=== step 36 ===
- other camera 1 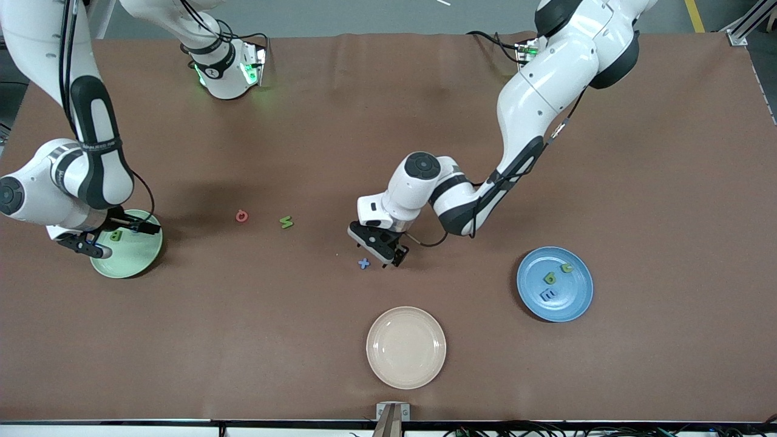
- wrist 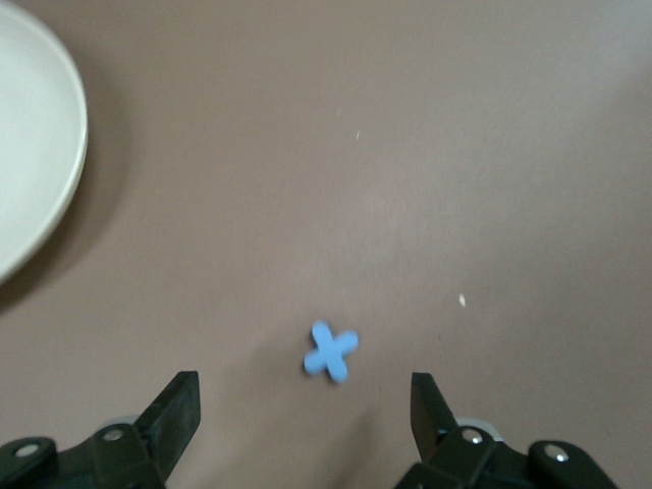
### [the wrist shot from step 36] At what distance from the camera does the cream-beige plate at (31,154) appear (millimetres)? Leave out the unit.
217

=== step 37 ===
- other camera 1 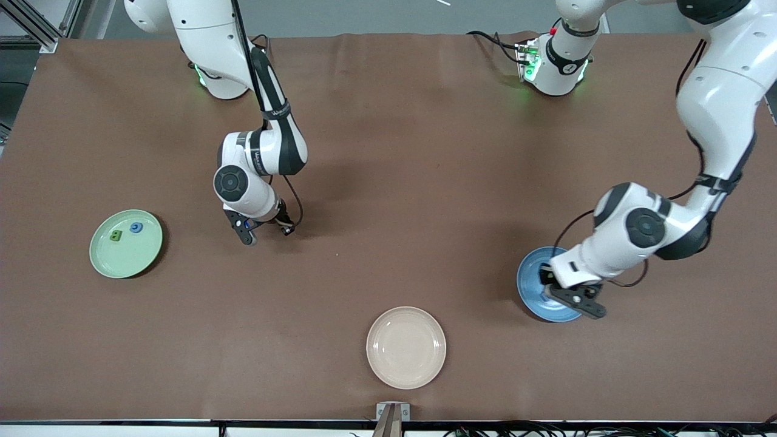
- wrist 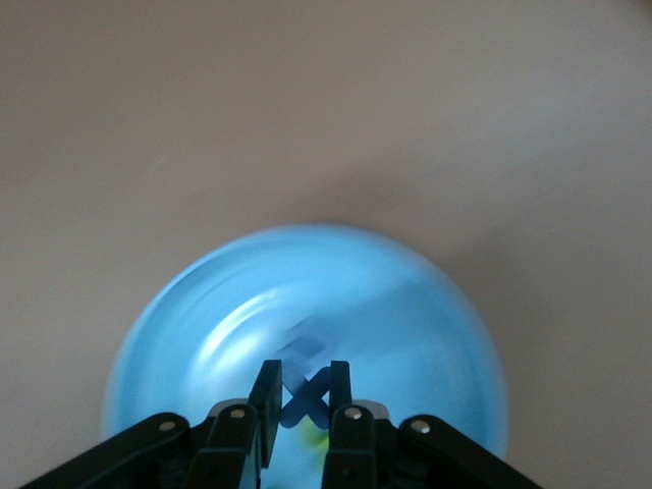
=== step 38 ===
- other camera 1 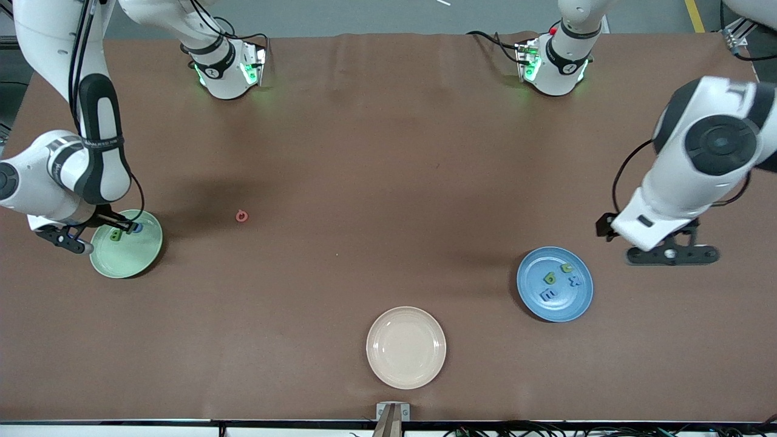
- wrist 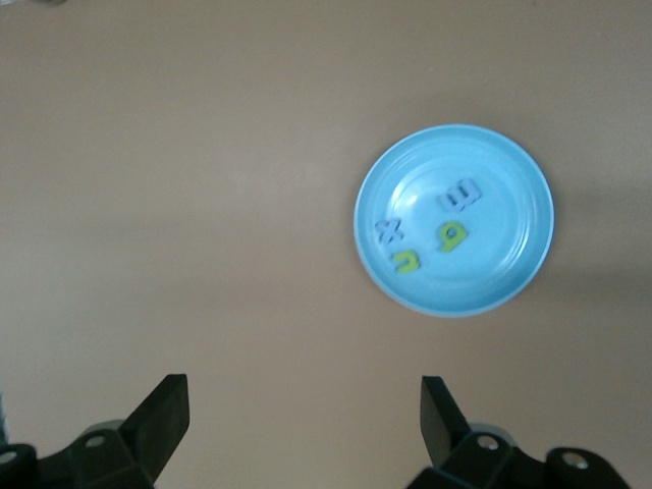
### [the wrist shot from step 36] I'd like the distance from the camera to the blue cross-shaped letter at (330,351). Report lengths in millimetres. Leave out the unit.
197

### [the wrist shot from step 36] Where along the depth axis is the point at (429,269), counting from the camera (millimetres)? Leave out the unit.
222

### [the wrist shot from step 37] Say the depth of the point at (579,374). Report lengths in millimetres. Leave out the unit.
227

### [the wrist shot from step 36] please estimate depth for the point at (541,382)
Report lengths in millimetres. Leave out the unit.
209

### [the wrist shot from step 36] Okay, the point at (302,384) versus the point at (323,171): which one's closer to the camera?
point at (302,384)

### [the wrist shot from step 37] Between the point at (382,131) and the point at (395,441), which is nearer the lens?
point at (395,441)

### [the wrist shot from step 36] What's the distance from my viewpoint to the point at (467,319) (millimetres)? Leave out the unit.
216

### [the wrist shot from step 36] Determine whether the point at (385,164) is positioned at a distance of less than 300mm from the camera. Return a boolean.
true

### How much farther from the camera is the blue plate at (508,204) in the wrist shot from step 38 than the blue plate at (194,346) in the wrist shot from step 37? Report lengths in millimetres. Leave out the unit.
194

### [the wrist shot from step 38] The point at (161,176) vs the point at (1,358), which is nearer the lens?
point at (161,176)

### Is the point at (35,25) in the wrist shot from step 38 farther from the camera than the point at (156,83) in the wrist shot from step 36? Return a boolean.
true

